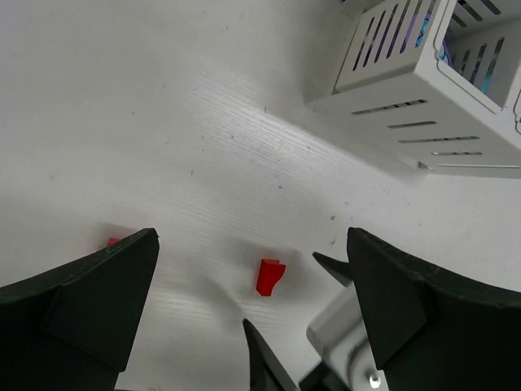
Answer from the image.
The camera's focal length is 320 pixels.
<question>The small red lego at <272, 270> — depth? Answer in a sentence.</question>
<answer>The camera is 300 mm from the small red lego at <272, 270>.</answer>
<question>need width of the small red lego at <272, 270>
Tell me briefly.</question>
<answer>19 mm or so.</answer>
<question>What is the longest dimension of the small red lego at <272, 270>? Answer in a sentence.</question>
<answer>It comes to about 34 mm.</answer>
